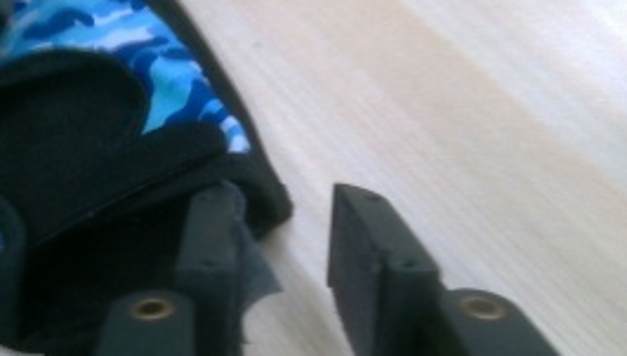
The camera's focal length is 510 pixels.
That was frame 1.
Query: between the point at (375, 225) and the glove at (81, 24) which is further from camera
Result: the glove at (81, 24)
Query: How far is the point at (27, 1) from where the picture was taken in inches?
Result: 5.0 inches
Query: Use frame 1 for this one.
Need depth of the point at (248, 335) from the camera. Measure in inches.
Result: 4.7 inches
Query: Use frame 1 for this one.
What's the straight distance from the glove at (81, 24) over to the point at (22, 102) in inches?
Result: 1.0 inches
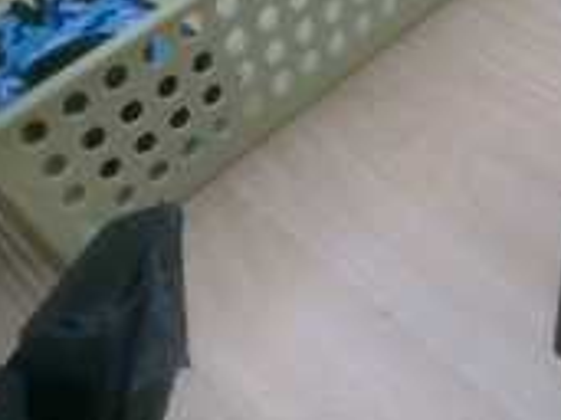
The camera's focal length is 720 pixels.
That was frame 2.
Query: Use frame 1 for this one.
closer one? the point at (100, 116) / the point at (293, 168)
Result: the point at (100, 116)
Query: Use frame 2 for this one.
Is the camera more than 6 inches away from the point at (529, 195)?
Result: yes
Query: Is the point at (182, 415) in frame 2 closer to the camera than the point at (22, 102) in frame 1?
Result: no
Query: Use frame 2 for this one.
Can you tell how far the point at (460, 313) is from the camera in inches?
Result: 9.0 inches
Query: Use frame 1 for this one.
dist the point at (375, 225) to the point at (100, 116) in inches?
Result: 2.9 inches
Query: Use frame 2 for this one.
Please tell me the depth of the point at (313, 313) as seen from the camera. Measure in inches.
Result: 9.4 inches
